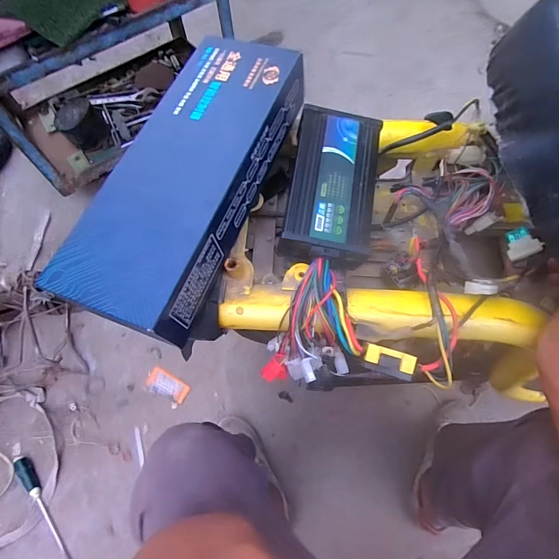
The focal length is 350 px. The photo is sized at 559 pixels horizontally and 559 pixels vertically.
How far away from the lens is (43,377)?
33.96 inches

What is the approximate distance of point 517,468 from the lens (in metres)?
0.374

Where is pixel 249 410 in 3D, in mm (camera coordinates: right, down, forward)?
(-73, 316, 844)

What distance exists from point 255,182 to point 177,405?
693mm

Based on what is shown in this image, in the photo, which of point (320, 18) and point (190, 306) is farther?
point (320, 18)

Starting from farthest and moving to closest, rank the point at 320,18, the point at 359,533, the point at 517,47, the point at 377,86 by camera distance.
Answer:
the point at 320,18 → the point at 377,86 → the point at 359,533 → the point at 517,47

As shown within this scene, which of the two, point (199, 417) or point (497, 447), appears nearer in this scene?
point (497, 447)

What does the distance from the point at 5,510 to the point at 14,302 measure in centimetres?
46.7

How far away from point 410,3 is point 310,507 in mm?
1641

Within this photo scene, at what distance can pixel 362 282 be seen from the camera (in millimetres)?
387

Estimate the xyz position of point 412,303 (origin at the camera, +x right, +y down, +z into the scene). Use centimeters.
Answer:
(12.4, 2.2, 32.6)

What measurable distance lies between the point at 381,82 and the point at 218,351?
1.085 metres

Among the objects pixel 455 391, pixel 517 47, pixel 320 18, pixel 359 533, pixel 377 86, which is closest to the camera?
pixel 517 47

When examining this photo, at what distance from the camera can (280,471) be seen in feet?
2.535

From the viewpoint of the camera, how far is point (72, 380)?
88.0 cm

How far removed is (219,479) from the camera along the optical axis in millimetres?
359

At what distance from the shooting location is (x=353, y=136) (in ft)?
1.168

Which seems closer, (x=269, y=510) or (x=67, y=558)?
(x=269, y=510)

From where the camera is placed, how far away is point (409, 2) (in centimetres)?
128.0

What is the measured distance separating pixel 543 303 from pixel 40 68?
1018mm

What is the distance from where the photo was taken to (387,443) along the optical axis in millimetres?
793

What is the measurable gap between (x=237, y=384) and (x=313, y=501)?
30.4 cm

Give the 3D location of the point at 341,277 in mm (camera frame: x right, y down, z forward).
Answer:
(58, -2, 327)
